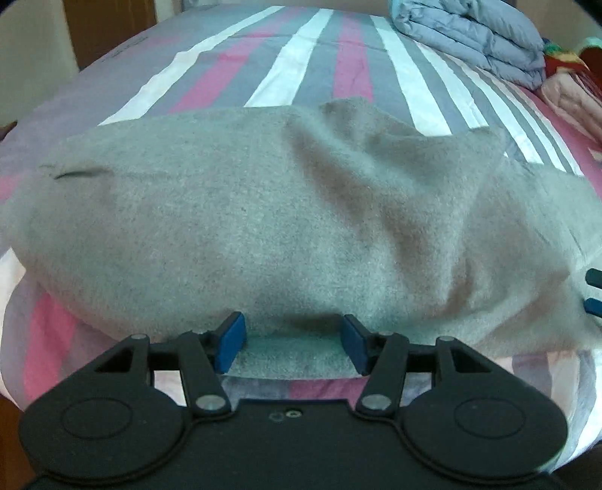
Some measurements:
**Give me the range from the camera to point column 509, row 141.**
31.7 centimeters

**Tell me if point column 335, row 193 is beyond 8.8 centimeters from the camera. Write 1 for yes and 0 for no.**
1

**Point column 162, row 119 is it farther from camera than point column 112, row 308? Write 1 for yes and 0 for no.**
1

